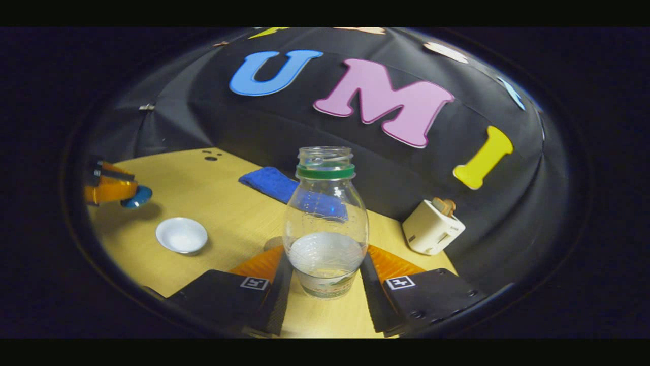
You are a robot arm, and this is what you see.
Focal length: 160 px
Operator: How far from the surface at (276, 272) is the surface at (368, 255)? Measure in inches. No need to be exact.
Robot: about 3 in
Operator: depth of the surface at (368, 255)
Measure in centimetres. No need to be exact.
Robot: about 11 cm
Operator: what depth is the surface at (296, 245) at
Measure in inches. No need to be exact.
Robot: about 4 in
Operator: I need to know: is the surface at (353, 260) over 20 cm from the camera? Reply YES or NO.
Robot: NO
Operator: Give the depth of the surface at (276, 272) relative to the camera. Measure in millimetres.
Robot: about 86 mm
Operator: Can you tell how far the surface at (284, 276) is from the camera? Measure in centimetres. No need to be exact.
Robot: about 9 cm
